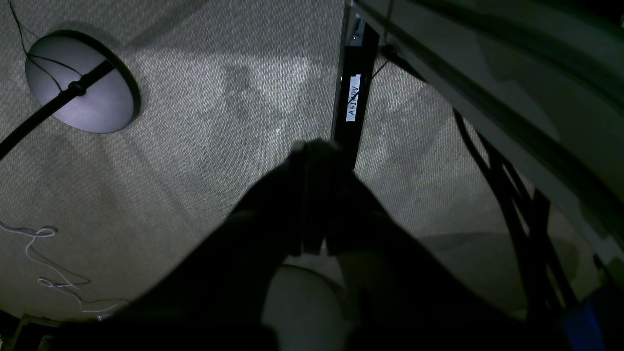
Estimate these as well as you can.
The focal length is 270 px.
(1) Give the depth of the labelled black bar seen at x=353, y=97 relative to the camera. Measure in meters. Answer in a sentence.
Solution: The z-distance from the camera to the labelled black bar seen at x=353, y=97 is 0.549 meters.
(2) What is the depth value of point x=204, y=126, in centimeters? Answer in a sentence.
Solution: Point x=204, y=126 appears at a camera distance of 63.0 centimeters.
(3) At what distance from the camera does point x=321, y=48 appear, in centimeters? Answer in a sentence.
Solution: The z-distance from the camera to point x=321, y=48 is 53.5 centimeters.
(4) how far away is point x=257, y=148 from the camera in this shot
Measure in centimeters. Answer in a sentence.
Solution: From where the picture was taken, point x=257, y=148 is about 67.5 centimeters away.
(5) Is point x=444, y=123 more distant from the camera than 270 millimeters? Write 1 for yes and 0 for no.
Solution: 1
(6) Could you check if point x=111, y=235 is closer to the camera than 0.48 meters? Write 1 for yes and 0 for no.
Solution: 0
